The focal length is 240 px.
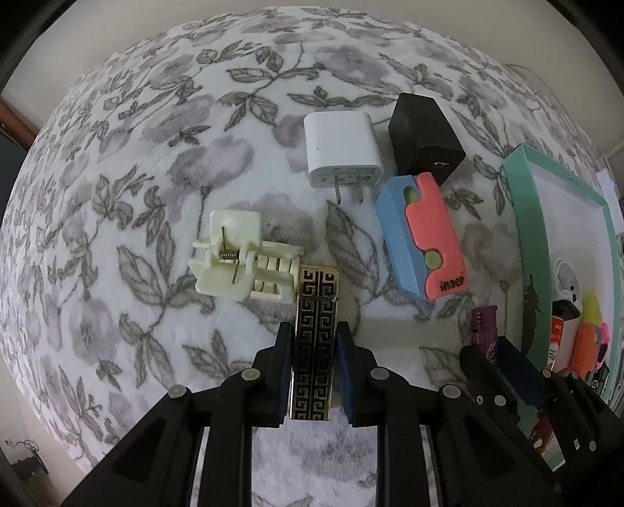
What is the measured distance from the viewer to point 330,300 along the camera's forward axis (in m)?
0.110

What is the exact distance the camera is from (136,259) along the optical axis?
5.10 inches

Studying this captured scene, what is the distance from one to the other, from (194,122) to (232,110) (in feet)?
0.106

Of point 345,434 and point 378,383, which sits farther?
point 345,434

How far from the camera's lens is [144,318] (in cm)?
12.3

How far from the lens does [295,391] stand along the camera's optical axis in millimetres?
104

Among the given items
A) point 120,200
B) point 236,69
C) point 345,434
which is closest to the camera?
point 345,434

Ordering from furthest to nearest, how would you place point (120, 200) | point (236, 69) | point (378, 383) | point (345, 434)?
point (236, 69)
point (120, 200)
point (345, 434)
point (378, 383)

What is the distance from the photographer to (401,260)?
0.114 metres

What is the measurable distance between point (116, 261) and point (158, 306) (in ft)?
0.177

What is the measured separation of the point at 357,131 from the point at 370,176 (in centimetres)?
2.6

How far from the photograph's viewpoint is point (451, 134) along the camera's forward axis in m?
0.100

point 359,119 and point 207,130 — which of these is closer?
point 359,119

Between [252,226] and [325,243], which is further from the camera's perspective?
[325,243]

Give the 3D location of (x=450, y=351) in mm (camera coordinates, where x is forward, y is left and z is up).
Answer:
(118, -82, -49)

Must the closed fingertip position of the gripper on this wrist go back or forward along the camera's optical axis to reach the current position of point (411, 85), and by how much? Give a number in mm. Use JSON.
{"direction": "forward", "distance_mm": 20}

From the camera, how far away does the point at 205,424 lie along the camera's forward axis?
0.061 m

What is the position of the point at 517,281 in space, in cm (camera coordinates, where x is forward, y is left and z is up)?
(12.4, -14.7, -1.0)

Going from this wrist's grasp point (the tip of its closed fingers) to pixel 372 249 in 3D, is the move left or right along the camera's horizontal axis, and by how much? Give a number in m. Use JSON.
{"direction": "right", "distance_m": 0.034}

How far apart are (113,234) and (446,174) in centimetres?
23.0

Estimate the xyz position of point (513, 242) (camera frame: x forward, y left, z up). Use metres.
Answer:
(0.128, -0.148, 0.019)

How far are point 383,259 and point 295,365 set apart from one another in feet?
0.236

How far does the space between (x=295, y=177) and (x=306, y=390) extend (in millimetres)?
118

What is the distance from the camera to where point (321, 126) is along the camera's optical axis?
0.115 meters

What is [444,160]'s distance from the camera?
0.348 feet

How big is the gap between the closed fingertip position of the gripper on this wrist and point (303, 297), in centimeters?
2.9

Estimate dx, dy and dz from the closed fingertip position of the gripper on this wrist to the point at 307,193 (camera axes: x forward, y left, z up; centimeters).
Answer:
(0.4, 0.2, 7.8)
